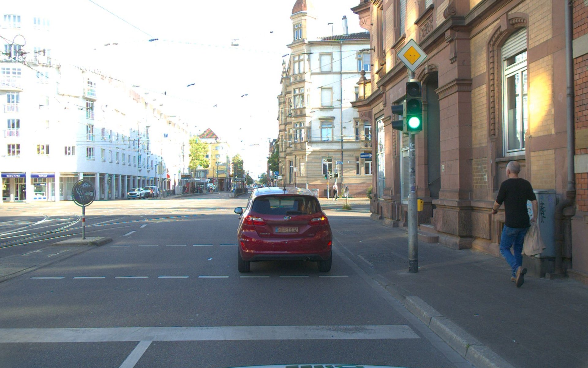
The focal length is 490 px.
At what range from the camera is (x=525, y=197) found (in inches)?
275

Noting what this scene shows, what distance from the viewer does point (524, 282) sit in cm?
669

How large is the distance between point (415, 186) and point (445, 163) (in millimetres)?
2321

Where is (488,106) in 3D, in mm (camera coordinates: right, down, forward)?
(3870, -1443, 10073)

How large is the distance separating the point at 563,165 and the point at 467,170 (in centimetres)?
319

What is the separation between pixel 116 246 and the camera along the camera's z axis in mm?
12368

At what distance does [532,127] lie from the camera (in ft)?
27.8

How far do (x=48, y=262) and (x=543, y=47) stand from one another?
9.80 metres

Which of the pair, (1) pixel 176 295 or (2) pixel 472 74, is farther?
(2) pixel 472 74

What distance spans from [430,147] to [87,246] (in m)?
9.29

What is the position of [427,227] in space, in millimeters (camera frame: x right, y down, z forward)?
(3365, 1156, 12986)

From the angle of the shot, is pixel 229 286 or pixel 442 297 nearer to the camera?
pixel 442 297

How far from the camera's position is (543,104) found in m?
8.13

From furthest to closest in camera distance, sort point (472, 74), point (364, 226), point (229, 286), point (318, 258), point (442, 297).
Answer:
point (364, 226)
point (472, 74)
point (318, 258)
point (229, 286)
point (442, 297)

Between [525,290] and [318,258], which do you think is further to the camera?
[318,258]

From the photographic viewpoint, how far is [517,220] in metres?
6.98

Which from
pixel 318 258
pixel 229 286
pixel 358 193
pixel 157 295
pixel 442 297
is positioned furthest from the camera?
pixel 358 193

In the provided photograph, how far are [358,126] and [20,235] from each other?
46936mm

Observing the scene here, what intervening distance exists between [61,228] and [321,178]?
42.7 metres

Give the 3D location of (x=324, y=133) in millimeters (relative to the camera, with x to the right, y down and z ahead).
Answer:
(3097, -5487, 59513)

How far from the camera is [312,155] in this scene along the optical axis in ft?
194

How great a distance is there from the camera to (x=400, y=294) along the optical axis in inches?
275

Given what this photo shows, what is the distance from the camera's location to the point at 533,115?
331 inches
